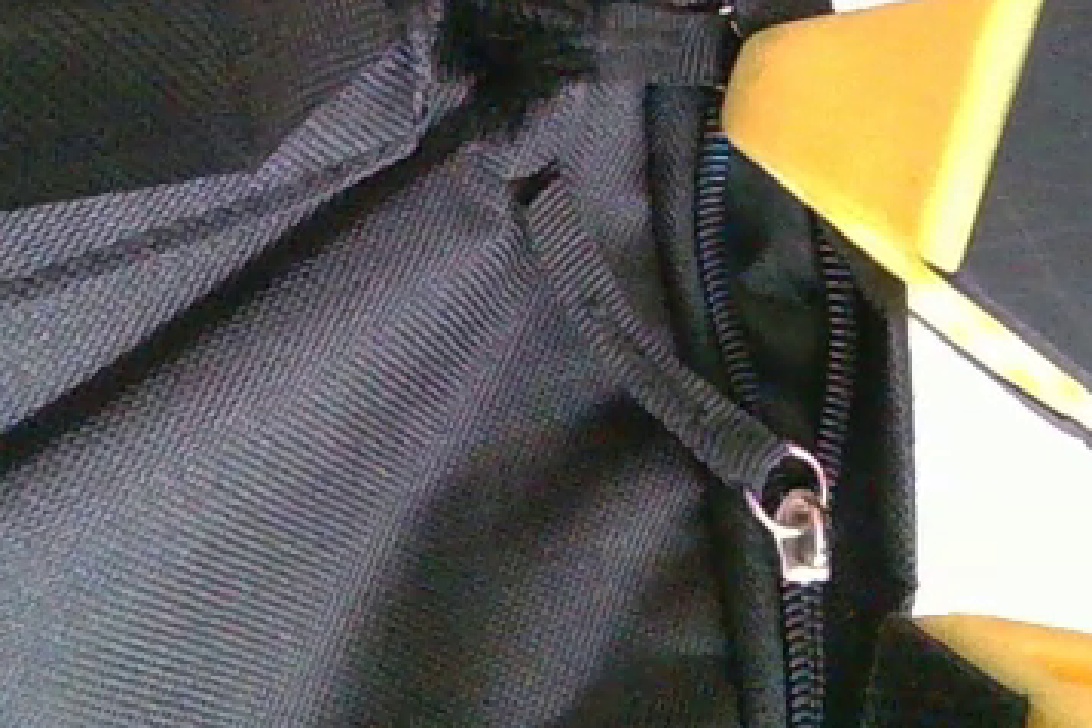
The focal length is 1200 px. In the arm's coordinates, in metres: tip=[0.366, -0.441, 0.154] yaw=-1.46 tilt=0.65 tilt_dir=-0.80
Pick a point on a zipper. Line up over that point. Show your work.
Zipper: pixel (793, 515)
Spot straight below the gripper: (203, 492)
Error right in the picture: about 0.075 m
Error up in the picture: about -0.010 m
Picture right, in the arm's axes = (cos(yaw), sin(yaw)) = (cos(-1.46), sin(-1.46)) = (0.111, -0.994)
Picture up, in the arm's axes = (-sin(yaw), cos(yaw)) = (0.994, 0.111)
Move = error right * picture right + error up * picture up = 0.075 * (0.111, -0.994) + (-0.010) * (0.994, 0.111) = (-0.002, -0.076) m
New position = tip + move = (0.366, -0.441) + (-0.002, -0.076) = (0.364, -0.517) m
Length of the move = sqrt((-0.002)^2 + (-0.076)^2) = 0.076 m
Lined up already (within 0.02 m)? 0.076 >= 0.02, so no
